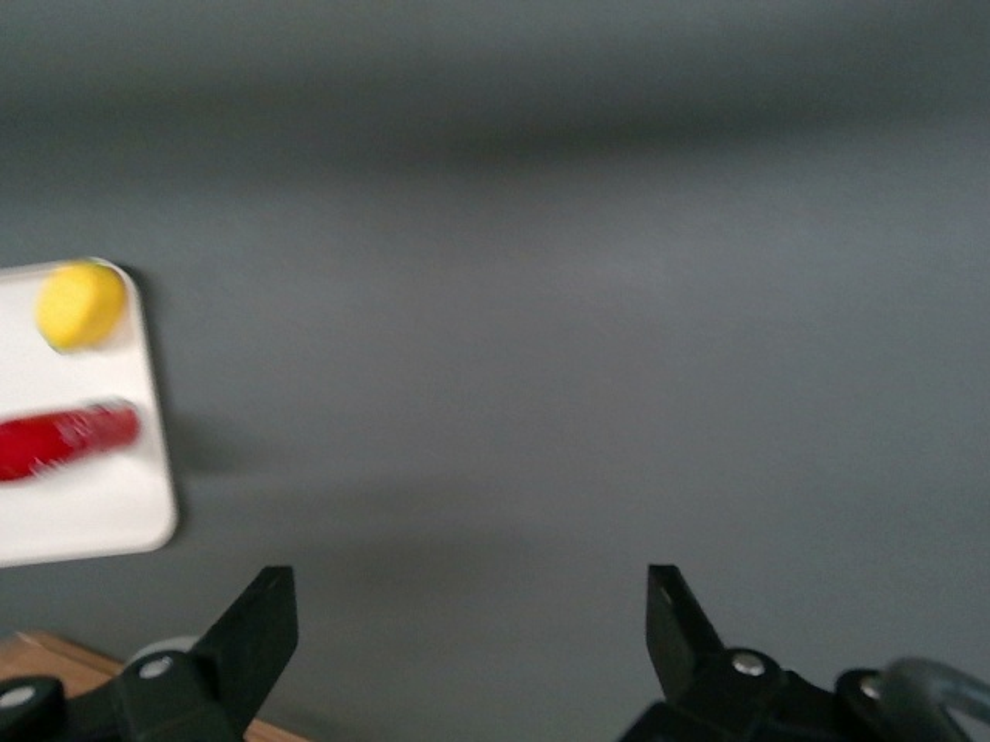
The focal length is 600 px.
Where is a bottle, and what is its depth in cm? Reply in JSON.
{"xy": [47, 441], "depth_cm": 45.0}
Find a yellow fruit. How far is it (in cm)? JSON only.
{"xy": [81, 305], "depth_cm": 50.0}
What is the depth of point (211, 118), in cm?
53.1
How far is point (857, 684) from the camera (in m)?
0.088
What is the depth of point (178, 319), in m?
0.545
